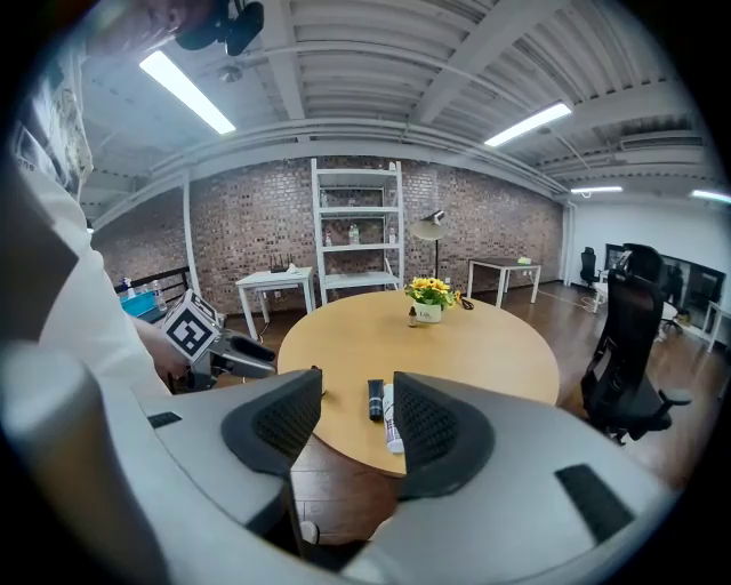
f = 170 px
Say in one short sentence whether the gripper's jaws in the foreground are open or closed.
The gripper's jaws are open, with a gap between them.
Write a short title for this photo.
Gripper Facing a Round Wooden Table
Does the spot at column 202, row 271 appear deeper in the image than the spot at column 255, row 341? Write 1 for yes and 0 for no.
1
How far away from the viewer does the dark tube located at column 374, row 401 sit in meters?
The camera is 0.32 m from the dark tube located at column 374, row 401.
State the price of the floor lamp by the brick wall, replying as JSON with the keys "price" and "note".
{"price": null, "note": "The photo doesn't show what the lamp cost, so I can't tell."}
